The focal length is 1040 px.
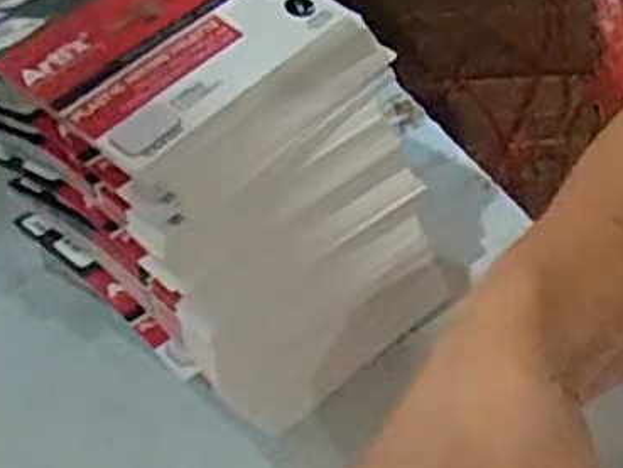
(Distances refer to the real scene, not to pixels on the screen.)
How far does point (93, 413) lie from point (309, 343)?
0.098 metres

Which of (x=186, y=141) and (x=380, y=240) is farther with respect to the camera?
(x=380, y=240)

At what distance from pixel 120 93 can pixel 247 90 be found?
3.9 centimetres

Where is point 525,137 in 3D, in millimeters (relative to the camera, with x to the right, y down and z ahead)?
(219, -99, 1043)

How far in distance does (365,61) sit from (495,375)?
0.525 ft

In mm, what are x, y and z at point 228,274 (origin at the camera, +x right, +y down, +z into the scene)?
(-27, 14, 353)

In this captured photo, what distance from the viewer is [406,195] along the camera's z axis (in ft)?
1.298

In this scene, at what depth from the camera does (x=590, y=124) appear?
3.397 feet

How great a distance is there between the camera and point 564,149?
1.052 meters

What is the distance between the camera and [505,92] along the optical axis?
1014 millimetres

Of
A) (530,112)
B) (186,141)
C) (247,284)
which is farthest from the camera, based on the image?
(530,112)

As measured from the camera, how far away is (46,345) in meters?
0.456

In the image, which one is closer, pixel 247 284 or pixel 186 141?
pixel 186 141

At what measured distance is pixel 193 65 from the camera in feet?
1.112

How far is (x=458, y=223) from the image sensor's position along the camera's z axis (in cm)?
47.8

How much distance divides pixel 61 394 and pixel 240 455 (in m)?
0.084

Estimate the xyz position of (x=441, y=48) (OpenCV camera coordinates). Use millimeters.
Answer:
(123, -176, 971)

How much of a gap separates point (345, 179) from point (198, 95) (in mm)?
69

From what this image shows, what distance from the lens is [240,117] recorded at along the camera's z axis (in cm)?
33.4

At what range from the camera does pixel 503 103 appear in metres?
1.023

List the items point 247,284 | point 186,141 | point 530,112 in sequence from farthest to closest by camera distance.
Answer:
point 530,112
point 247,284
point 186,141

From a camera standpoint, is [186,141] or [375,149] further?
[375,149]

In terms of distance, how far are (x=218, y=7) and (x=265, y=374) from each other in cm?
13.0
